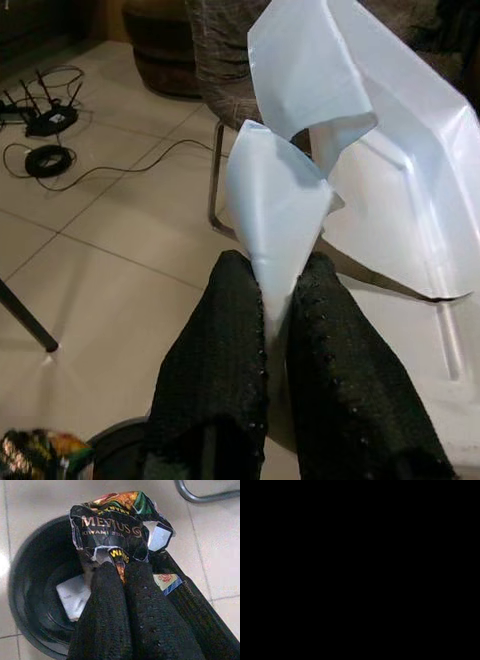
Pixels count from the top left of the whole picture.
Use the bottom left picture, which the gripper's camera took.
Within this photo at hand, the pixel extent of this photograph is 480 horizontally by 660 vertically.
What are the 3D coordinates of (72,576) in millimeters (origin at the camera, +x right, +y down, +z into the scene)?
(-126, 17, 608)

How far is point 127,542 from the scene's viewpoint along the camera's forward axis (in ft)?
0.36

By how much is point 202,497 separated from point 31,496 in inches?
21.10

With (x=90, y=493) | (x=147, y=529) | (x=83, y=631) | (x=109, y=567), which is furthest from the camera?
(x=90, y=493)

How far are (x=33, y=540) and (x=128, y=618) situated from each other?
1.150 feet

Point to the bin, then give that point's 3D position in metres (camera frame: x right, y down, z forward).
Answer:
(37,593), at (-0.192, 0.054, 0.524)

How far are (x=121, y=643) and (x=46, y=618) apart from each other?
1.687 ft

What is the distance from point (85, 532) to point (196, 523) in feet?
2.35

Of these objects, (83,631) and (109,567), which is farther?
(109,567)

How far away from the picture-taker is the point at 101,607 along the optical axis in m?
0.07

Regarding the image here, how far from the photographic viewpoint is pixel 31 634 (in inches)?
13.95

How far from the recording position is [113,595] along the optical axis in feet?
0.23

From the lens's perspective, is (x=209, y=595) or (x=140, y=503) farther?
(x=209, y=595)

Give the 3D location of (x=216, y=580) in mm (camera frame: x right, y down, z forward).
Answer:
(301, 32, 745)

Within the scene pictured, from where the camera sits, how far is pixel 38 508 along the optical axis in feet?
2.13

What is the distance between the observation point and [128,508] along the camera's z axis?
12.1 cm

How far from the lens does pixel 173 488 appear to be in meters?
0.76

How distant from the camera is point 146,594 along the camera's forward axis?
71 mm
